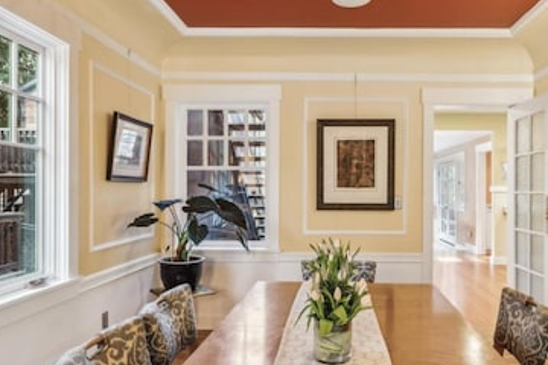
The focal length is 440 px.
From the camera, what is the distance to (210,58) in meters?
3.99

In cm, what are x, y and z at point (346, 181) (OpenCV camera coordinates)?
(66, 0, 384)

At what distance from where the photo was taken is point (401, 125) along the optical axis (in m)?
3.78

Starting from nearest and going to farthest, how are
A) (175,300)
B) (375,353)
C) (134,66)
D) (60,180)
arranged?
(375,353)
(175,300)
(60,180)
(134,66)

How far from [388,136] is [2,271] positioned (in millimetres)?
2893

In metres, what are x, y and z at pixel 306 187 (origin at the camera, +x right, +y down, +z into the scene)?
(0.31, 0.05, 3.89)

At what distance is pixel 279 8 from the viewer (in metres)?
3.17

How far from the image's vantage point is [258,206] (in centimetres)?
408

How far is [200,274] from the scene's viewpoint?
3.55m

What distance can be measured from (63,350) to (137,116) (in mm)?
1800

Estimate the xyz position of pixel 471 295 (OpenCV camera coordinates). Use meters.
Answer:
(2.42, 1.39, 5.00)

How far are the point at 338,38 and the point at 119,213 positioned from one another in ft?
7.11

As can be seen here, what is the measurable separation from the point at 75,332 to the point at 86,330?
0.38 feet

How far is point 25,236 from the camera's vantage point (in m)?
2.53

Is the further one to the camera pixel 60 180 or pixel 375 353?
pixel 60 180

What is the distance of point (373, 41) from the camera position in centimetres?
356

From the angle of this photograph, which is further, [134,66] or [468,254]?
[468,254]

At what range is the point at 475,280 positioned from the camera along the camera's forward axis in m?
5.83

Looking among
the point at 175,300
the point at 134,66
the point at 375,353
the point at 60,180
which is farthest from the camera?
the point at 134,66

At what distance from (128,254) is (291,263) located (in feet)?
4.37

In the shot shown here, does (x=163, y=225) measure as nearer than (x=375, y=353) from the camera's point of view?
No

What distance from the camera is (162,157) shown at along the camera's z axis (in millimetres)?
4073

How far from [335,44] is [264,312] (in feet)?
8.11
